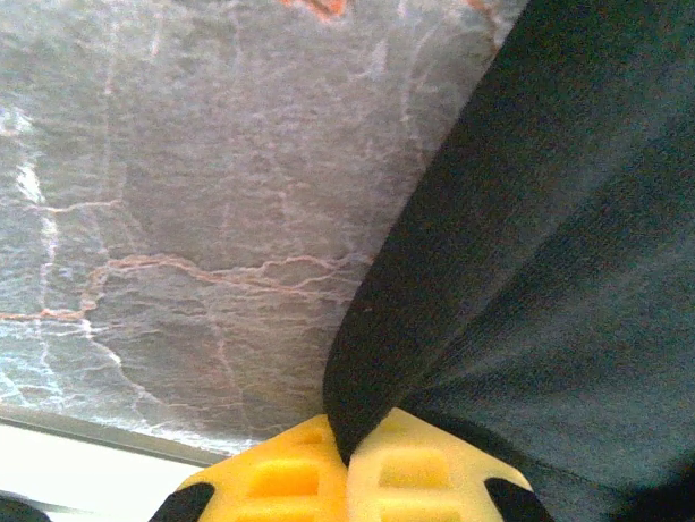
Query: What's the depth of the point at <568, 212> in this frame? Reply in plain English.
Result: The depth is 6.6 cm.
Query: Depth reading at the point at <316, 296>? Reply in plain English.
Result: Roughly 7.7 cm from the viewpoint.
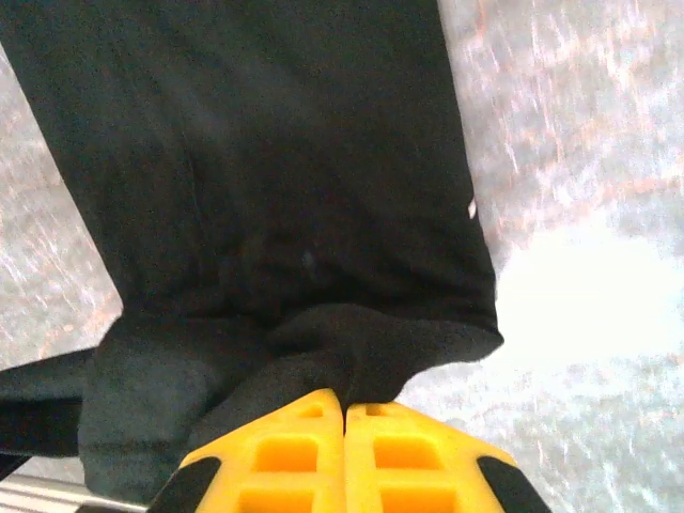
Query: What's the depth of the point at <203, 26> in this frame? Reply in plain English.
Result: The depth is 19.0 cm.
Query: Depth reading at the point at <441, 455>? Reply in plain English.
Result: Roughly 6.6 cm from the viewpoint.
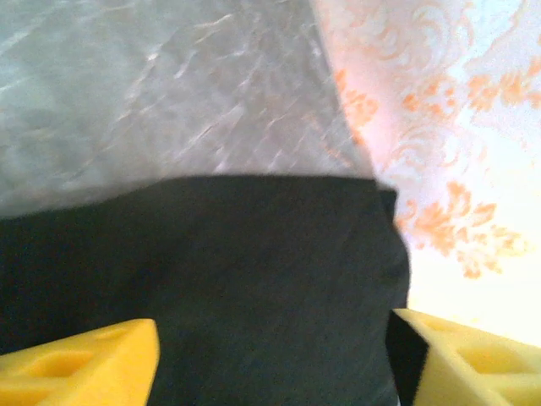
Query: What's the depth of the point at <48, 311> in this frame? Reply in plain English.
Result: The depth is 9.3 cm.
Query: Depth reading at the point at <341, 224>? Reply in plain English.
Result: Roughly 16.1 cm from the viewpoint.
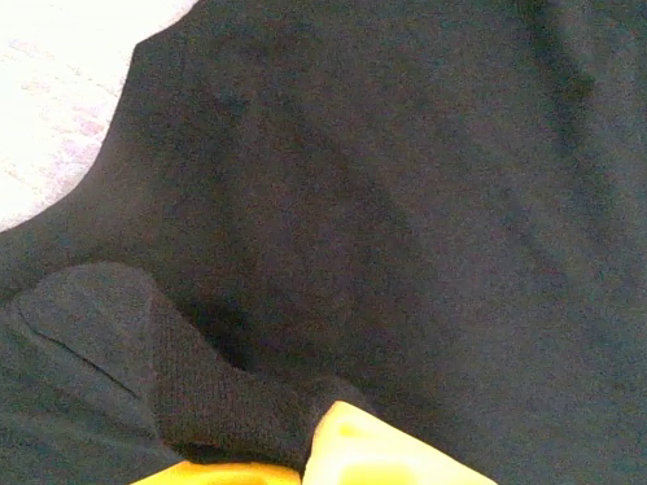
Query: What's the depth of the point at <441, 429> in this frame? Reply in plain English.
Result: The depth is 25.5 cm.
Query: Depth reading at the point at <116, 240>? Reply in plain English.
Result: Roughly 22.2 cm from the viewpoint.
